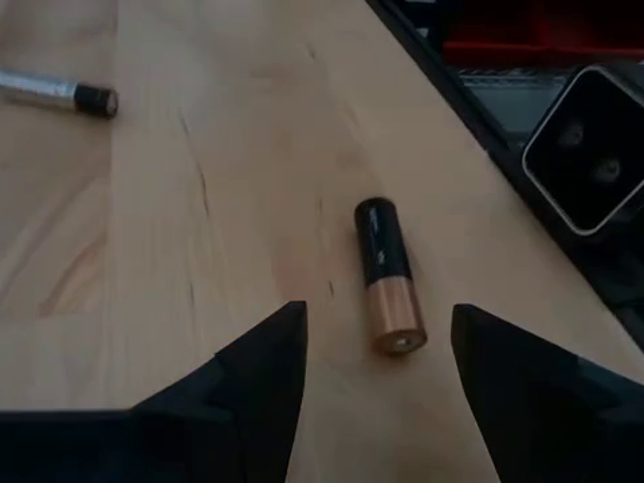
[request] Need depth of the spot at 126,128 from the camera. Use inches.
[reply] 6.5 inches.
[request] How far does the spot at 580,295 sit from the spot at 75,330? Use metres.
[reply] 0.149 metres.
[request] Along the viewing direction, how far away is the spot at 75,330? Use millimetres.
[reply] 110 millimetres.
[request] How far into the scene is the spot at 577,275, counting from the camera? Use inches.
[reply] 5.7 inches.
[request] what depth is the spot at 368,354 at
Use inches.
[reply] 4.5 inches.
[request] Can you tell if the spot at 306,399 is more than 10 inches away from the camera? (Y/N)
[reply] N.
